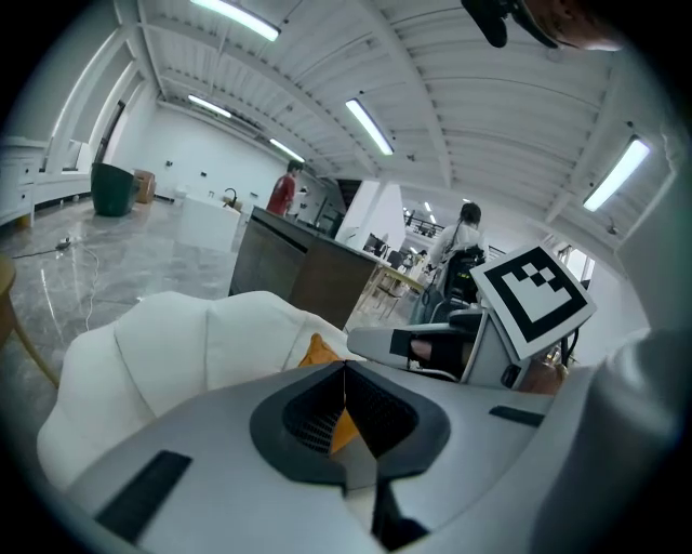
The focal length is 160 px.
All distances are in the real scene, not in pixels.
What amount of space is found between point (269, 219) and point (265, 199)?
492.2 centimetres

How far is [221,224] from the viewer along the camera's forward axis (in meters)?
1.798

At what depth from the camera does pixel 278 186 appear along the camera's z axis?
2152 mm

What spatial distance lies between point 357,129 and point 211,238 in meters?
3.164

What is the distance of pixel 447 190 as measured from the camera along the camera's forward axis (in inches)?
104.33

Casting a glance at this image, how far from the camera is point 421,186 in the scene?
2.984 metres

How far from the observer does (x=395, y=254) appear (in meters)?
3.472

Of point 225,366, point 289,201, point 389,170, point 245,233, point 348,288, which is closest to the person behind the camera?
point 225,366

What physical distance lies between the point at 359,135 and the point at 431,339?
12.803 ft

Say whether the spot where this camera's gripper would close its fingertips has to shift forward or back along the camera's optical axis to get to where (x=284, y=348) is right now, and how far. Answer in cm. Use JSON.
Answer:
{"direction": "forward", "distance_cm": 26.3}

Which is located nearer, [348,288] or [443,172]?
[348,288]

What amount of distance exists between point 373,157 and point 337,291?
12.673 ft

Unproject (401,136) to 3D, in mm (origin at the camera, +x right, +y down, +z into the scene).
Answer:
(992, -2444, 2209)

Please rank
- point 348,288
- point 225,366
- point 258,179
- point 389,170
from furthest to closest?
point 258,179 > point 389,170 > point 348,288 > point 225,366

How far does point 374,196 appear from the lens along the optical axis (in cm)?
362.7

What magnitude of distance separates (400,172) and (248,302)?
4123mm

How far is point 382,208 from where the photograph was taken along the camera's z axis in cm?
387.2

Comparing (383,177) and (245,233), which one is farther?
(383,177)

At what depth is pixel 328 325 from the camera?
17.15 inches

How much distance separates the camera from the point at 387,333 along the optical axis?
127 millimetres

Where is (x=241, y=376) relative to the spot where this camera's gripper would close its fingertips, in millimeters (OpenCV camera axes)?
(-248, 175, 205)

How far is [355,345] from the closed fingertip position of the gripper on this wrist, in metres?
0.040

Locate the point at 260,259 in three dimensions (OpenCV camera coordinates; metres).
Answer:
(-0.447, -0.104, 0.814)

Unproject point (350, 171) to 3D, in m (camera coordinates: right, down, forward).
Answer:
(0.194, -3.040, 4.150)

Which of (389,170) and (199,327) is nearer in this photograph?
(199,327)

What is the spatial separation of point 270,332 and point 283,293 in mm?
282

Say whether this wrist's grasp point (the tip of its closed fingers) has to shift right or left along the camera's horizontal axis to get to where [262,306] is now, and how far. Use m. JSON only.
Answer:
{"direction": "left", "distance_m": 0.212}
